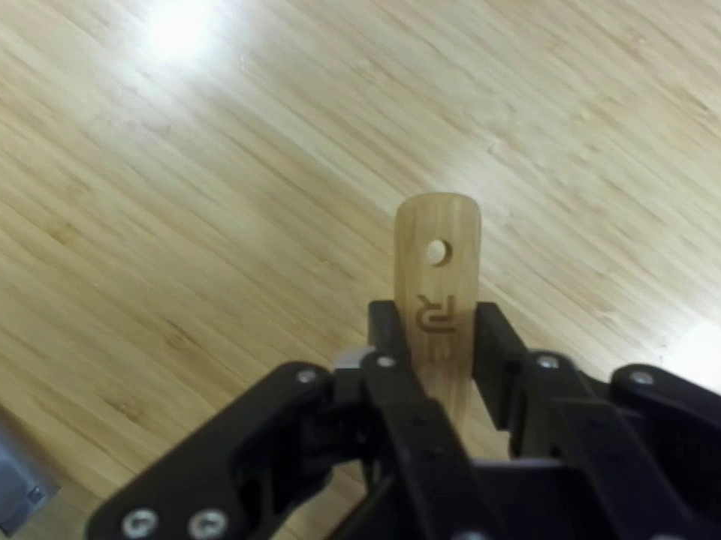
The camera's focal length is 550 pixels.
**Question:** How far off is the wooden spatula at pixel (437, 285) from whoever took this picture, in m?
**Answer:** 0.158 m

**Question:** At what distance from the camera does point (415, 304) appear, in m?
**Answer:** 0.159 m

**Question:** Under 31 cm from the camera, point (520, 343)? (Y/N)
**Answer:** Y

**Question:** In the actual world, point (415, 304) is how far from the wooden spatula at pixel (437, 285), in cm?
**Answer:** 0.8 cm

